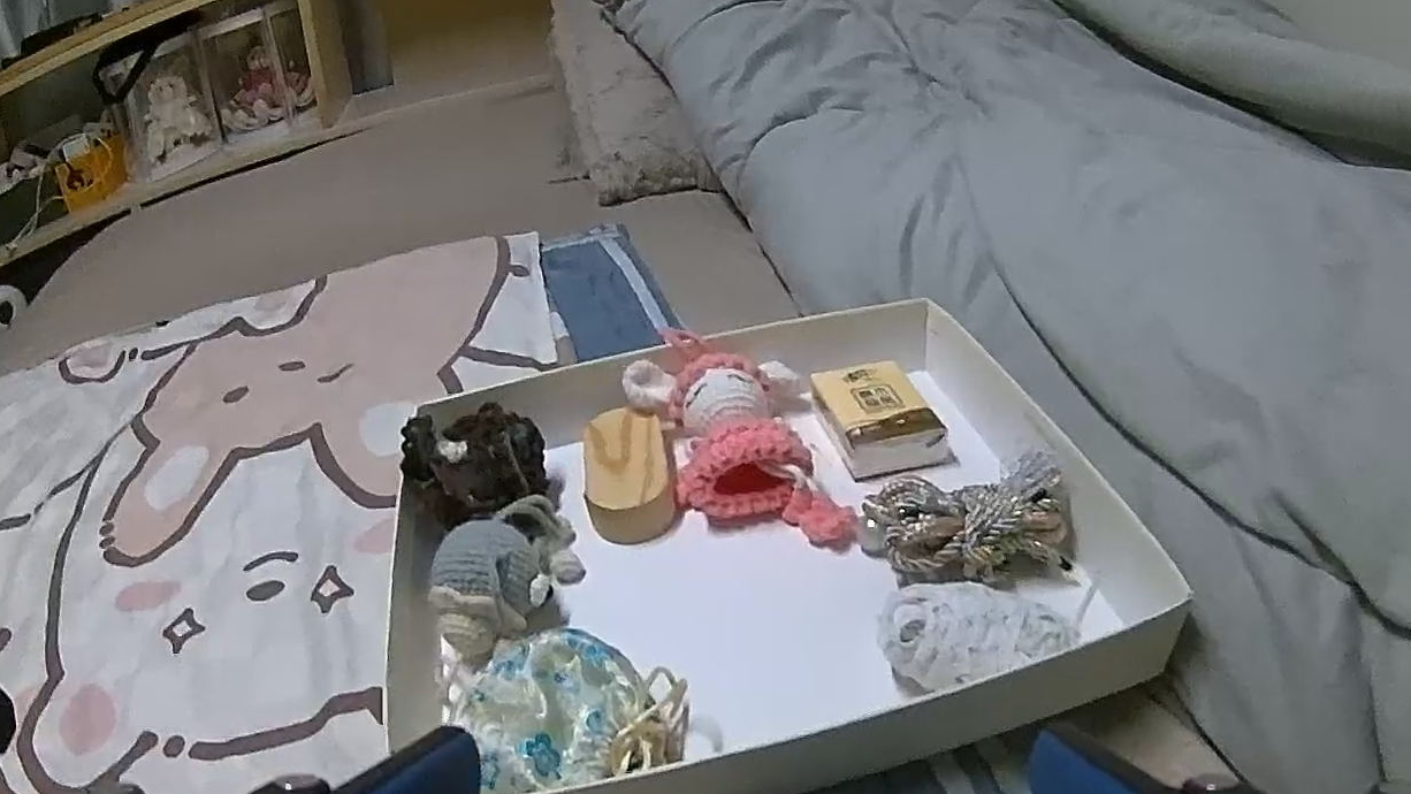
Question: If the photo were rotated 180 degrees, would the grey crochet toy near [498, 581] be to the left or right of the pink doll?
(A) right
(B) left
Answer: (A)

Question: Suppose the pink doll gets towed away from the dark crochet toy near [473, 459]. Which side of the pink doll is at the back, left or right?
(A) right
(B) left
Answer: (B)

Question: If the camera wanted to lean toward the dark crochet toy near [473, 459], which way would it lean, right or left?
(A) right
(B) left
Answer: (B)

